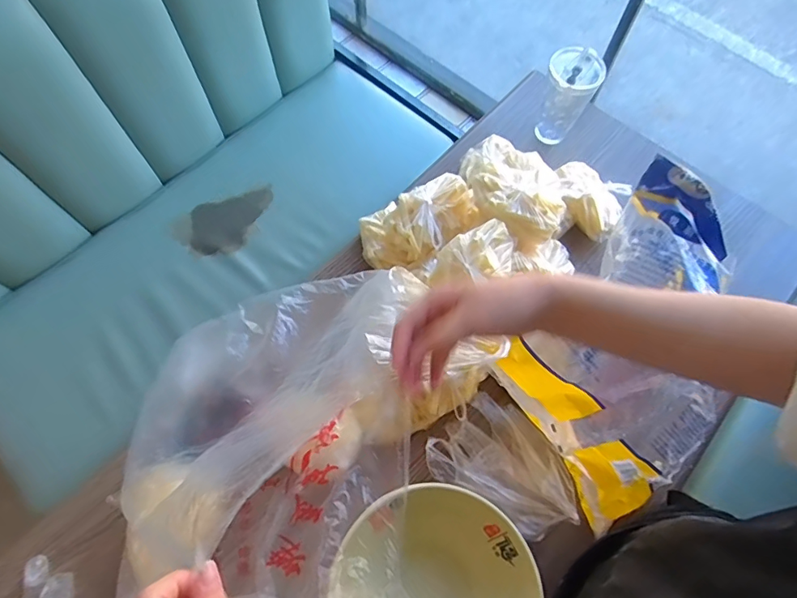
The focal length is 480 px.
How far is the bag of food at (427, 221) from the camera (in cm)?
72.3
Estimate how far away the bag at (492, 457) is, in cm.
59.9
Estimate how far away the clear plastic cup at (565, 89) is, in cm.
80.3
